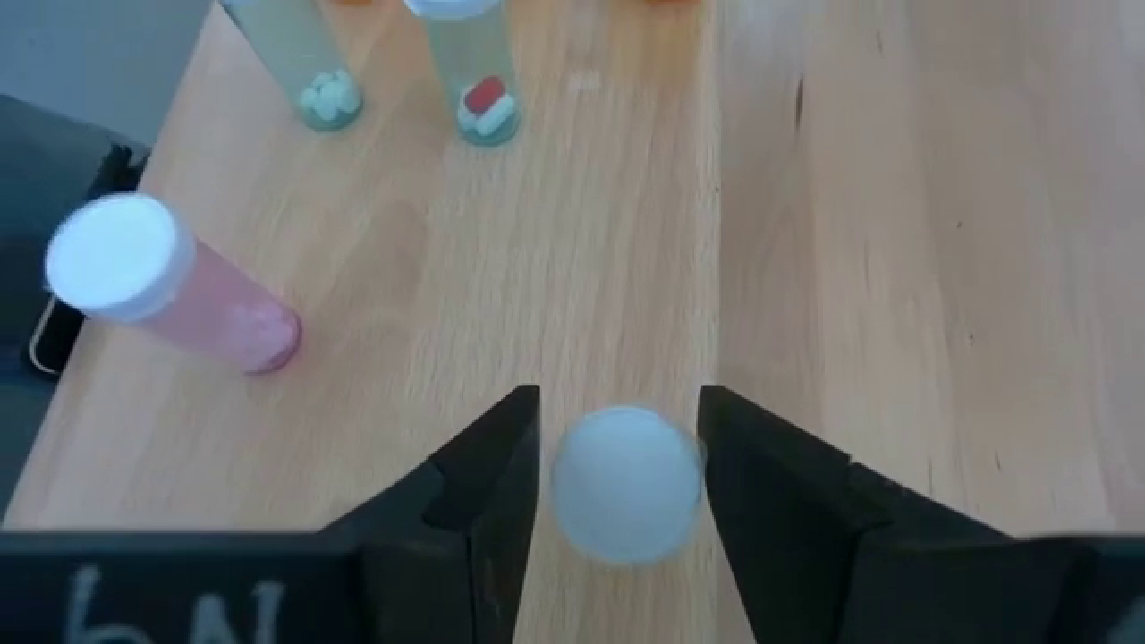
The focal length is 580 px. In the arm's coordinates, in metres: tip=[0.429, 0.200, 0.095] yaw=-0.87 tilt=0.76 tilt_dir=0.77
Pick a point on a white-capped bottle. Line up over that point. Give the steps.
White-capped bottle: pixel (625, 485)
Going straight down, the gripper lands at: (630, 417)
Gap right in the image ≈ -0.001 m
Gap up in the image ≈ -0.014 m
Image right, in the arm's axes = (cos(yaw), sin(yaw)) = (cos(-0.87), sin(-0.87)) = (0.645, -0.764)
Image up, in the arm's axes = (-sin(yaw), cos(yaw)) = (0.764, 0.645)
Move = gap right × image right + gap up × image up = -0.001 × (0.645, -0.764) + (-0.014) × (0.764, 0.645) = (-0.011, -0.008) m
Target = tip + move = (0.429, 0.200) + (-0.011, -0.008) = (0.418, 0.192) m
Length of the move = √((-0.011)² + (-0.008)²) = 0.014 m
Lined up before the move (within 0.02 m)? 0.014 < 0.02, so yes
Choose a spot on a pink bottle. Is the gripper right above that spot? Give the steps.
Pink bottle: pixel (169, 294)
Going straight down, the gripper lands at: (630, 417)
Gap right in the image ≈ -0.097 m
Gap up in the image ≈ 0.027 m
Image right, in the arm's axes = (cos(yaw), sin(yaw)) = (cos(-0.87), sin(-0.87)) = (0.645, -0.764)
Image up, in the arm's axes = (-sin(yaw), cos(yaw)) = (0.764, 0.645)
Move = gap right × image right + gap up × image up = -0.097 × (0.645, -0.764) + 0.027 × (0.764, 0.645) = (-0.042, 0.092) m
Target = tip + move = (0.429, 0.200) + (-0.042, 0.092) = (0.387, 0.292) m
Length of the move = √((-0.042)² + 0.092²) = 0.101 m
Lined up (within 0.02 m)? 0.101 ≥ 0.02, so no
